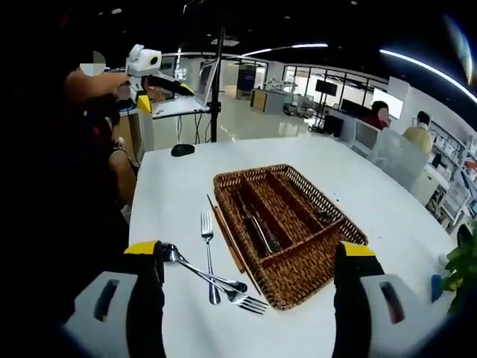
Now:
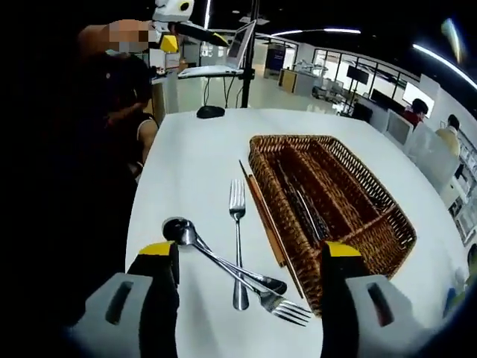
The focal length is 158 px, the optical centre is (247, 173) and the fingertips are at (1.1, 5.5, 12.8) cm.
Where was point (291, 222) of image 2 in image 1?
[245, 240]
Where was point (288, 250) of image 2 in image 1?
[246, 261]
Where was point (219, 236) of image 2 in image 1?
[195, 253]
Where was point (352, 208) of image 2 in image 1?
[302, 224]
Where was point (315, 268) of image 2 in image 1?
[260, 270]
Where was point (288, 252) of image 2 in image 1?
[246, 262]
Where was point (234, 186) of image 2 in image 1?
[203, 217]
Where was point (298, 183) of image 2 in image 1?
[254, 209]
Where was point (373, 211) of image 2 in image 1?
[319, 225]
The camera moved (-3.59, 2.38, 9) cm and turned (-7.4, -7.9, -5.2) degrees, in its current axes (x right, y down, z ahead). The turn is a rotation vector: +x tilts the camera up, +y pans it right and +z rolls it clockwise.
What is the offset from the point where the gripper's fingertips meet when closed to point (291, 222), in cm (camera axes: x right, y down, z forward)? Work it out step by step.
Same point in image 1: (245, 240)
Lens distortion: too large to triangulate
Depth ≈ 19.0 cm
Right of the camera ≈ 5.7 cm
Down from the camera ≈ 6.3 cm
From the fingertips = (right, down, depth) - fingertips = (5.7, 6.3, 19.0) - (1.1, 5.5, 12.8) = (4.6, 0.8, 6.2) cm
Would the fingertips close on that exact spot? no
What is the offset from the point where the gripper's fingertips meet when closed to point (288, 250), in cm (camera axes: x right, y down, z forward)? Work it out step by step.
Same point in image 1: (246, 261)
Lens distortion: too large to triangulate
Depth ≈ 19.3 cm
Right of the camera ≈ 5.7 cm
Down from the camera ≈ 10.6 cm
From the fingertips = (right, down, depth) - fingertips = (5.7, 10.6, 19.3) - (1.1, 5.5, 12.8) = (4.6, 5.1, 6.5) cm
Would the fingertips close on that exact spot? no
